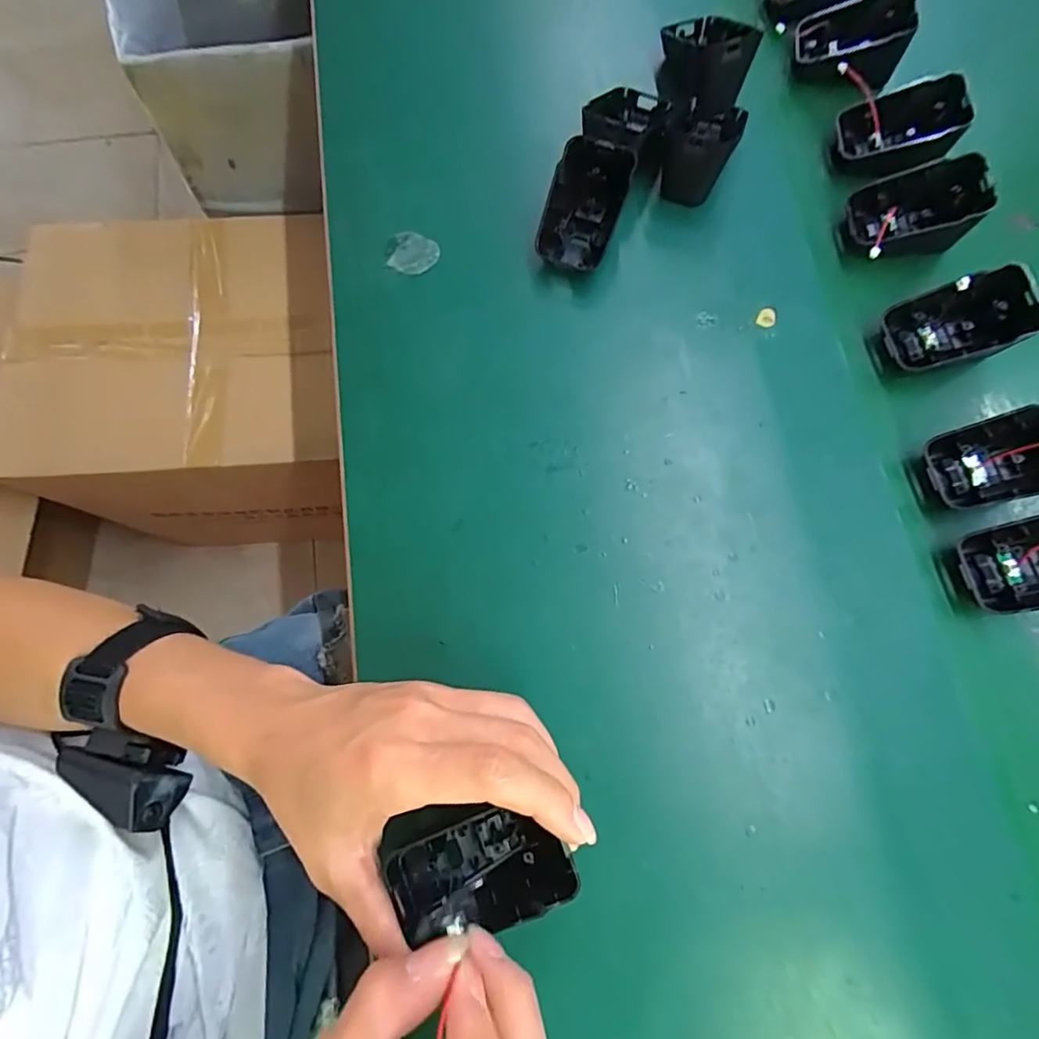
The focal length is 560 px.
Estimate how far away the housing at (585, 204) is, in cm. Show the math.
Opposite edges: (605, 142), (562, 271)
Actual size ≈ 8.1 cm
Size in the image = √((605 - 562)² + (271 - 142)²) = 136 px
Distance = focal length · actual size / size in the image = 560 · 8.1 / 136 = 33.4 cm
